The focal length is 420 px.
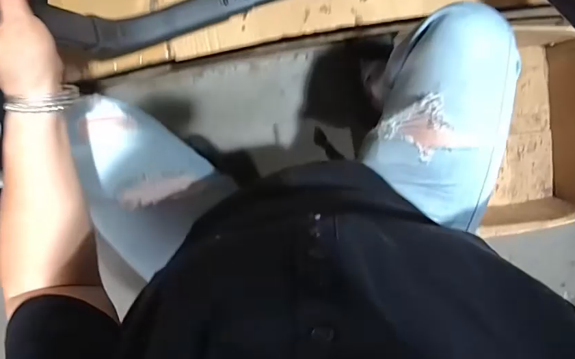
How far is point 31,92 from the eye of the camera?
272 millimetres

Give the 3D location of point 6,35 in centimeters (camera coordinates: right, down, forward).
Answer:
(-19.7, -10.0, 23.8)

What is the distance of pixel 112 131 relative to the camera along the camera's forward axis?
47.5 centimetres

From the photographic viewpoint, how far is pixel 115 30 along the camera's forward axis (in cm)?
48.3

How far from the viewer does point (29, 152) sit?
0.280 metres

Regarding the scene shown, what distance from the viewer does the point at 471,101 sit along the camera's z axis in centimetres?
37.3

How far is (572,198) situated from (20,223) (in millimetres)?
947

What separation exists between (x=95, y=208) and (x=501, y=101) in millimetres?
457

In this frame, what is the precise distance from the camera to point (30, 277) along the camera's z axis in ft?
0.941

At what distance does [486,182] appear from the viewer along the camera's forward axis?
41.4 cm

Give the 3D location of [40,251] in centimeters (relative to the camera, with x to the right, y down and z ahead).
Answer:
(-19.1, 6.0, 28.7)

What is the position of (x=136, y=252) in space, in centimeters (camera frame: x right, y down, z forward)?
(-17.2, 8.6, 46.2)

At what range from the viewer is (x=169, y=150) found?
20.37 inches

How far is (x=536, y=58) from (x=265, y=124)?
61.0 centimetres

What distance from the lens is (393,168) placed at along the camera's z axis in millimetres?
452
